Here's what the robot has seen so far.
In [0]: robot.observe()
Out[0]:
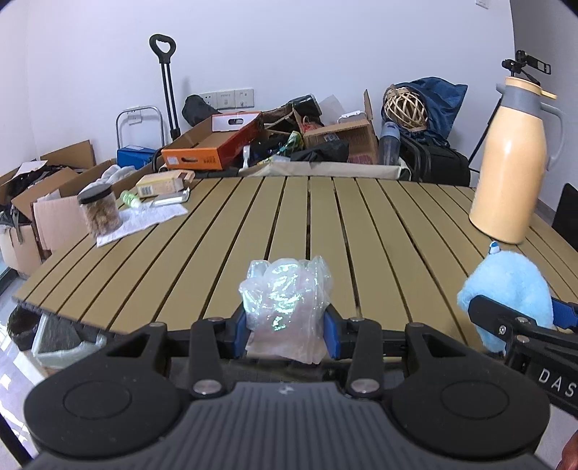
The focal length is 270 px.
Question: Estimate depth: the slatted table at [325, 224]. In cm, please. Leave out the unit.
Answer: 47.0

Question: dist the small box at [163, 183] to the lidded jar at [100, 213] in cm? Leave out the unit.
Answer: 20.1

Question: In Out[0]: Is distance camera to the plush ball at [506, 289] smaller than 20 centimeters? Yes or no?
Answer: yes

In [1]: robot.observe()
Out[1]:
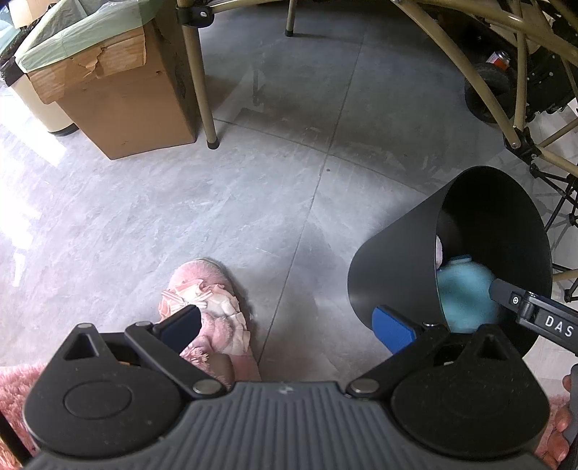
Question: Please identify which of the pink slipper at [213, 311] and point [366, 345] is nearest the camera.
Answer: pink slipper at [213, 311]

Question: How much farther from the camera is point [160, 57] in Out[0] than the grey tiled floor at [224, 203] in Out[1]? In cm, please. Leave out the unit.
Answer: 29.1

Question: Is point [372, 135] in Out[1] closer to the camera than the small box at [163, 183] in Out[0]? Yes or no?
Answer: yes

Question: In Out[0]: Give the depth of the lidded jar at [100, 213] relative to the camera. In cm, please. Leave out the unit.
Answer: 45.6

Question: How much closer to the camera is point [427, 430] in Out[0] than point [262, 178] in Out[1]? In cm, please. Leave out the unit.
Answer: 45.5

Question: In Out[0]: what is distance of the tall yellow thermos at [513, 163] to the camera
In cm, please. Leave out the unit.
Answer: 33.5

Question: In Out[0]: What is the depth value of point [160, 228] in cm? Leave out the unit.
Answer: 48.6

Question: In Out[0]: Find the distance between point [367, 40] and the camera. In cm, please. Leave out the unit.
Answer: 90.9

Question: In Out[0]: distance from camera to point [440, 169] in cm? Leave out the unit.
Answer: 80.4

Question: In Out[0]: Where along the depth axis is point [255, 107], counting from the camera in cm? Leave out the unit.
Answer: 112.1

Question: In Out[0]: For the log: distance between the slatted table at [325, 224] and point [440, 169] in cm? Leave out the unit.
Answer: 61.0

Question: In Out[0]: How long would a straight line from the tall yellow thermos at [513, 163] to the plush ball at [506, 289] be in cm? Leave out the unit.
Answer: 37.4

